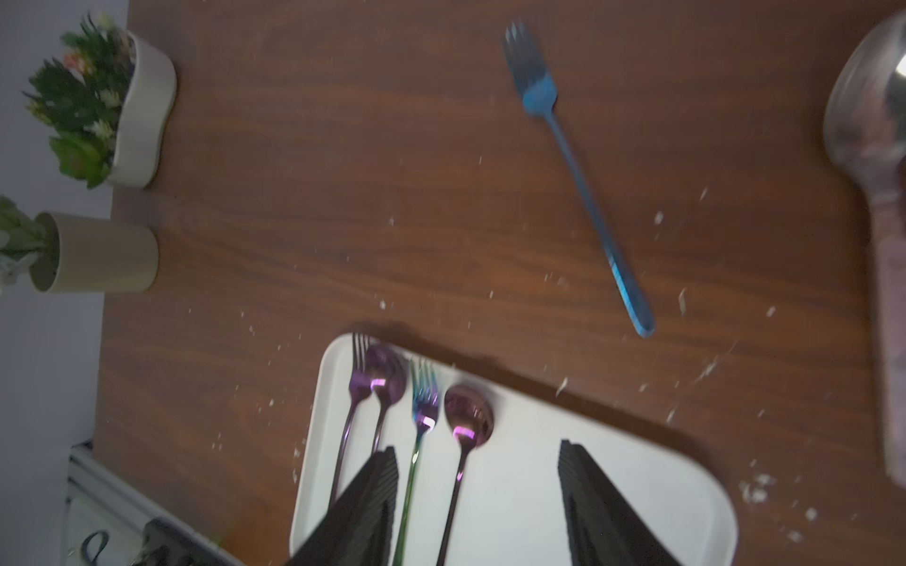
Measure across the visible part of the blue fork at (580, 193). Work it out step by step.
Actual size ≈ 22.2 cm
Edge pixels: (509, 27), (641, 336)
Size in pixels = √((641 − 509)² + (336 − 27)²) = 336 px
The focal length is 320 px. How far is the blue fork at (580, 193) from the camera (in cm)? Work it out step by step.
Distance from the camera = focal length × actual size / size in pixels = 320 × 22.2 / 336 = 21.1 cm
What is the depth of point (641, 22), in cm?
20.0
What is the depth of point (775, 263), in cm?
17.5
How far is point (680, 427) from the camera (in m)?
0.190
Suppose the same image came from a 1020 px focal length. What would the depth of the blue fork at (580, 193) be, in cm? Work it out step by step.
Distance from the camera = focal length × actual size / size in pixels = 1020 × 22.2 / 336 = 67.4 cm
